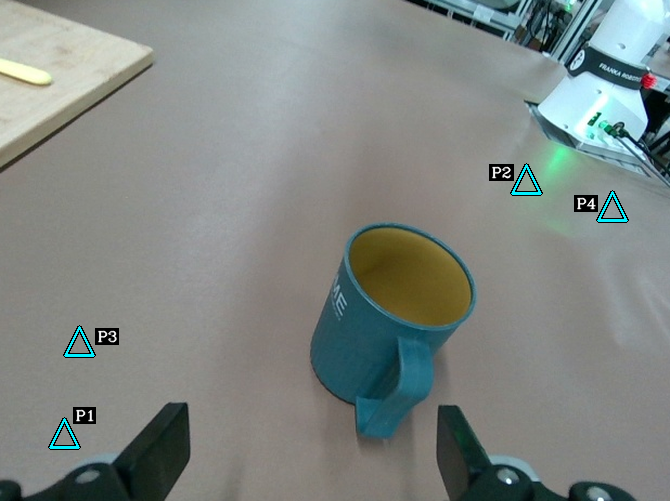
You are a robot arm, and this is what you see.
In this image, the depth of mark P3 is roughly 25.0 centimetres.
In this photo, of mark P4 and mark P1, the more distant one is mark P4.
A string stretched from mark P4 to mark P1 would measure 71.1 centimetres.
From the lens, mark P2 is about 60.8 centimetres away.
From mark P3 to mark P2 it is 58.3 centimetres.
